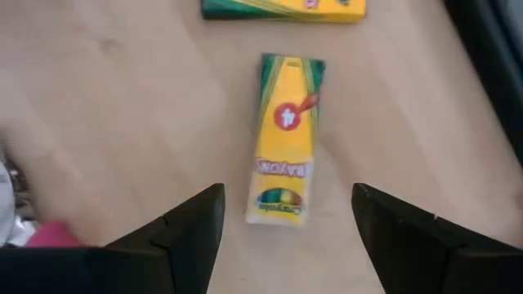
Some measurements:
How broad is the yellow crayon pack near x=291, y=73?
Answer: 31 mm
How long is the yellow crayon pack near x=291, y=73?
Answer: 94 mm end to end.
